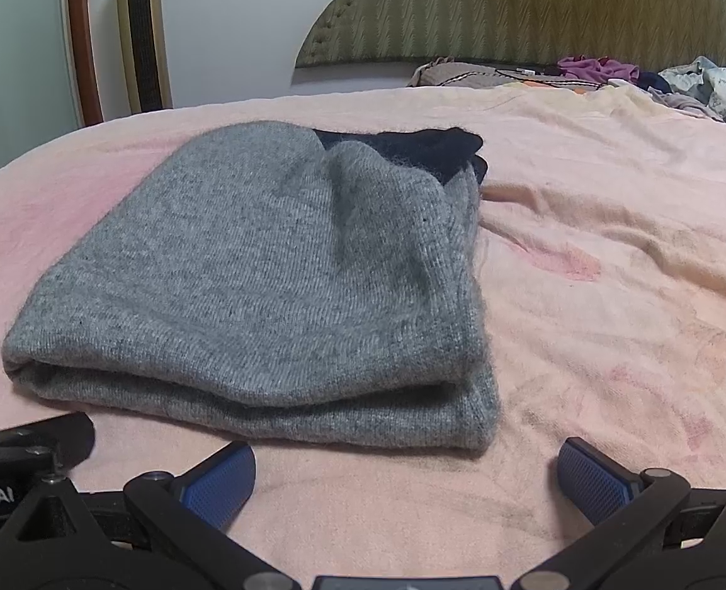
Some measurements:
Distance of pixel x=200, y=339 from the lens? 0.5ft
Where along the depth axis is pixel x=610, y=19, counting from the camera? 4.4ft
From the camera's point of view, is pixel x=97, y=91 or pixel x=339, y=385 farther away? pixel x=97, y=91
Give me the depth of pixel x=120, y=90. 4.7ft
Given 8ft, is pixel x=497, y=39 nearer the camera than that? yes
